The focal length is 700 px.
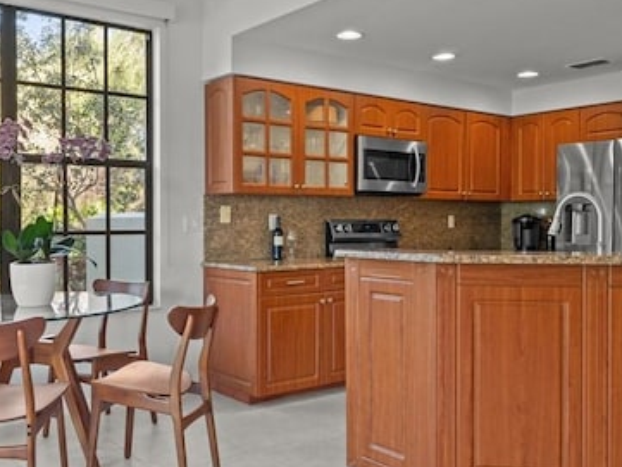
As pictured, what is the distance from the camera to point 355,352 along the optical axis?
3.21 m

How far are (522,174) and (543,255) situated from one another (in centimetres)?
386

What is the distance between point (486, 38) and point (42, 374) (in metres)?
3.55

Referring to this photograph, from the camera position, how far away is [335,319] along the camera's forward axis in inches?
186

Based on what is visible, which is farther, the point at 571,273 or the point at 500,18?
the point at 500,18

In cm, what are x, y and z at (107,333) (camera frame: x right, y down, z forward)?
(-128, 63, 432)

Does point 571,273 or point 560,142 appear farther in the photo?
point 560,142

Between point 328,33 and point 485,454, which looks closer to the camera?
point 485,454

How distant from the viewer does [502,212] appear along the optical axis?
6.91m

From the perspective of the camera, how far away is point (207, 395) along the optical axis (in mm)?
3083

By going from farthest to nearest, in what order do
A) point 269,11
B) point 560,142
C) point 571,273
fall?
1. point 560,142
2. point 269,11
3. point 571,273

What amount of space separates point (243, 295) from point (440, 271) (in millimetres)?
1887

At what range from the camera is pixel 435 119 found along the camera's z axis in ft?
19.3

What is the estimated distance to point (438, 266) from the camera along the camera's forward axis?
2.83 meters

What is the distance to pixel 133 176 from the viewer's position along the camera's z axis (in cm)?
451

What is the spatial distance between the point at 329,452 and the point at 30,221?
7.17ft

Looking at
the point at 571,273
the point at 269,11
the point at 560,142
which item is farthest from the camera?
the point at 560,142

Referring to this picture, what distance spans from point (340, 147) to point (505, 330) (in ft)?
8.86

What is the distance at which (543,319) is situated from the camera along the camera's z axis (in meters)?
2.79

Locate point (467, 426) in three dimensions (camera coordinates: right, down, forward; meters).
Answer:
(0.62, 0.77, 2.84)

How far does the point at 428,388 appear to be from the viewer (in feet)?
9.39

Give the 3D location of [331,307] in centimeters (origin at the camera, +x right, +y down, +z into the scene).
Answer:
(13, 50, 470)

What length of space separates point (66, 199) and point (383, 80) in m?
2.64
